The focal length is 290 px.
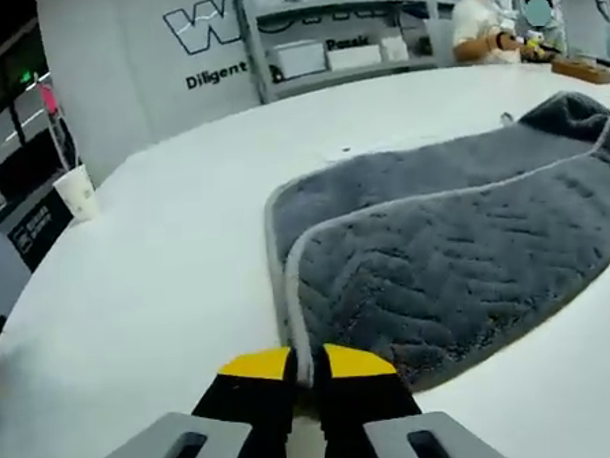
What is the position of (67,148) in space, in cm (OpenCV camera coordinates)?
(-191.7, -63.0, 168.6)

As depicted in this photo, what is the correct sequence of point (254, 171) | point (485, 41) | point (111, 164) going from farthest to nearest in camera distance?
point (111, 164), point (485, 41), point (254, 171)

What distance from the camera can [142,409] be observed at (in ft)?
0.383

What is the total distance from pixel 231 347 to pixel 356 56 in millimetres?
2394

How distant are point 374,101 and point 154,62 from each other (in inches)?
87.42

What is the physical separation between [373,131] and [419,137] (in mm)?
74

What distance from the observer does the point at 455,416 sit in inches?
3.46

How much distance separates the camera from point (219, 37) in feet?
6.496

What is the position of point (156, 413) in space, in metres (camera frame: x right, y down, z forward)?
(-0.077, 0.097, 0.115)

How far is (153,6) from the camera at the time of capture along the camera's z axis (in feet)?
5.337

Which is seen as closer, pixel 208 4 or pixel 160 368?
pixel 160 368

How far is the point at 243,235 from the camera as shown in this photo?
238 mm

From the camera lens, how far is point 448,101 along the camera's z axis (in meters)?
0.466

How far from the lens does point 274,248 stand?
0.203m

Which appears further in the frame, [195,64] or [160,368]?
[195,64]

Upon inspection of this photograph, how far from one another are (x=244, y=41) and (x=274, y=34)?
0.269 metres

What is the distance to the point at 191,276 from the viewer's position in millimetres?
207

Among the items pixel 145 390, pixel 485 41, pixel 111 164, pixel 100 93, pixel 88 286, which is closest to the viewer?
pixel 145 390

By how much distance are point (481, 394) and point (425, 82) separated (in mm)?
797

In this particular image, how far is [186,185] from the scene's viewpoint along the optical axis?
383 mm

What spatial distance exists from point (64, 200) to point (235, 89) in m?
2.220

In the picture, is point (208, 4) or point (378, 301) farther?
point (208, 4)

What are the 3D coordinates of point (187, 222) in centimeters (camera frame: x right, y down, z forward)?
(-12.2, -0.7, 28.5)
